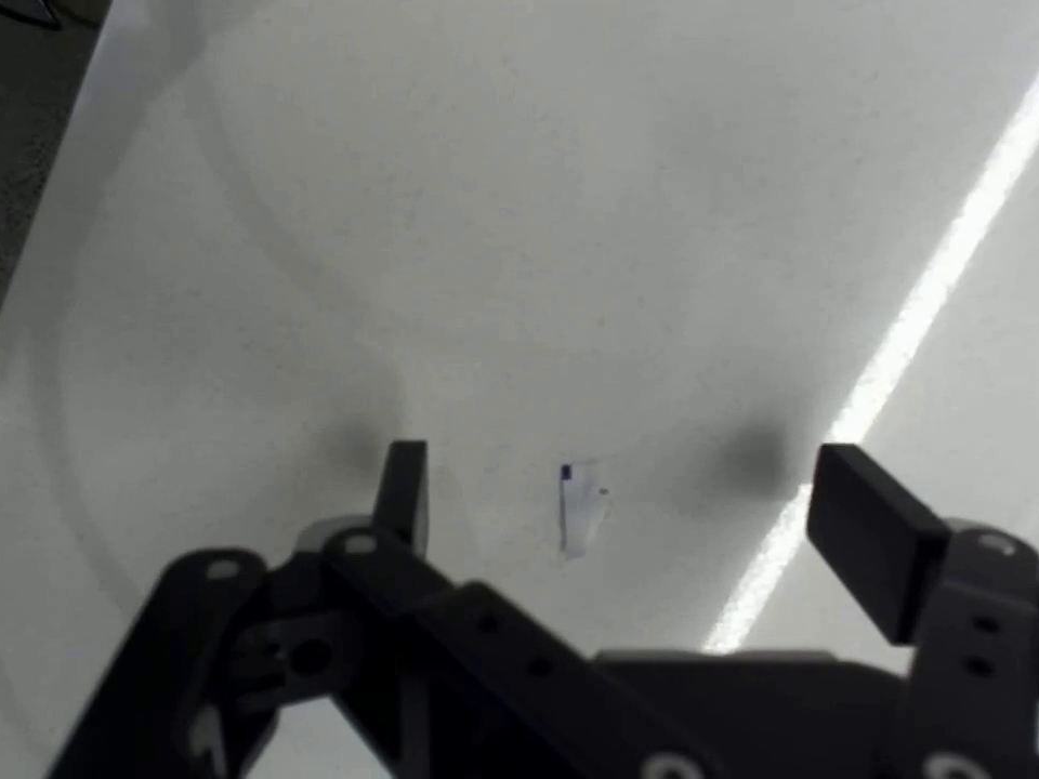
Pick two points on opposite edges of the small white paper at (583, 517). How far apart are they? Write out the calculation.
True size ≈ 2.2 cm
Edges: (583, 461), (583, 555)
Size in pixels = 555 - 461 = 94 px
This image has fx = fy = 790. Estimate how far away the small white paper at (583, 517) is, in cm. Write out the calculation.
Distance from the camera = focal length × true size / size in pixels = 790 × 2.2 / 94 = 18.5 cm
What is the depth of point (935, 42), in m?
0.16
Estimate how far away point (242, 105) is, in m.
0.16
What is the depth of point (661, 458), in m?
0.17
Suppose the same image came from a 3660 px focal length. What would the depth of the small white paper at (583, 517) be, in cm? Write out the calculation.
Distance from the camera = focal length × true size / size in pixels = 3660 × 2.2 / 94 = 85.7 cm
